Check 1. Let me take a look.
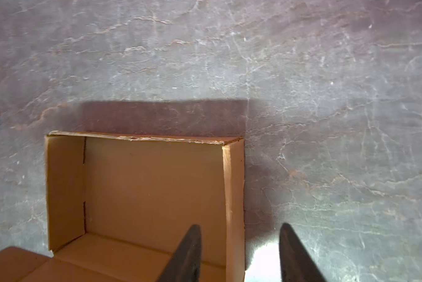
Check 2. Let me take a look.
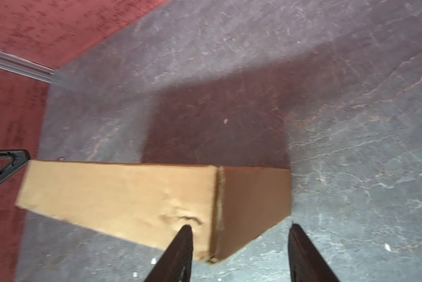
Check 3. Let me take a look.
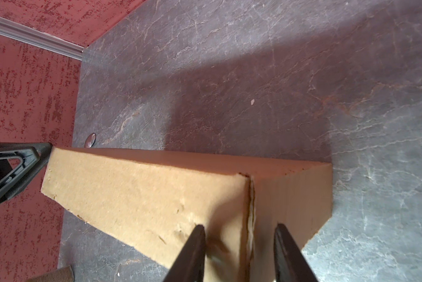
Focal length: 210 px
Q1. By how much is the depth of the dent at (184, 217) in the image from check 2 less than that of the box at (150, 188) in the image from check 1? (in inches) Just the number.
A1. 6.8

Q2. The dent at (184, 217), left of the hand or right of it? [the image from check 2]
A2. left

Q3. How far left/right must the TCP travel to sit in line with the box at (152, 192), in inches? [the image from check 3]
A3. 1.9 left

